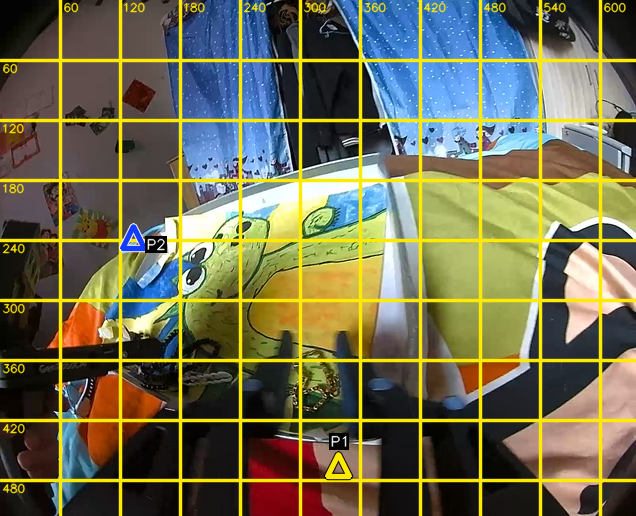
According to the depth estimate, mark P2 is 1.705 metres from the camera.
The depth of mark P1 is 0.125 metres.
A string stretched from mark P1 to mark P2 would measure 2.300 metres.
